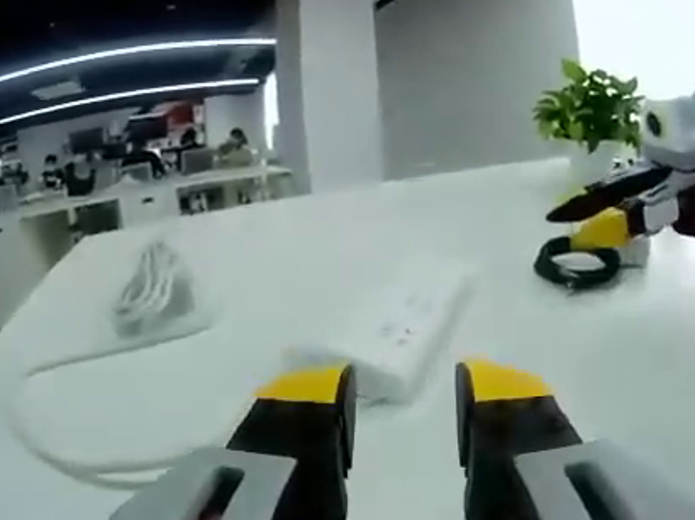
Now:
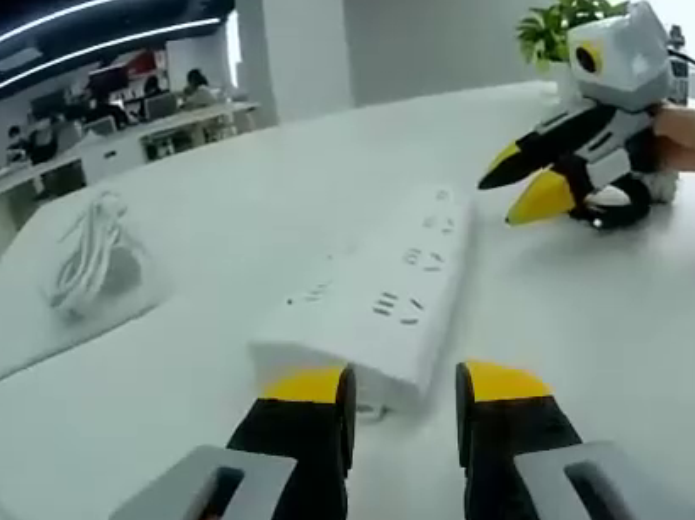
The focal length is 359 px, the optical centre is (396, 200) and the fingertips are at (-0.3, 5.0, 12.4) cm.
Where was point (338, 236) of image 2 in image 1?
[361, 292]
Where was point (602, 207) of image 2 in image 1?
[577, 271]
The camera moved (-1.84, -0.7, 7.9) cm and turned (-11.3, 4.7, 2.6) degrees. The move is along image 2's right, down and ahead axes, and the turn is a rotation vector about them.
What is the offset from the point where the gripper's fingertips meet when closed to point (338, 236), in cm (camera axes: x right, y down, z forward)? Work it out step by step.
In image 1: (361, 292)
Lens distortion: too large to triangulate
Depth: about 30.8 cm
Right of the camera = (x - centre x) * depth / focal length = (338 - 396) * 30.8 / 359 = -5.0 cm
Down from the camera = (y - centre y) * depth / focal length = (236 - 200) * 30.8 / 359 = 3.1 cm
Offset = (right, down, depth) - fingertips = (-5.0, 3.1, 30.8) - (-0.3, 5.0, 12.4) = (-4.7, -1.9, 18.4) cm
Between the fingers? no
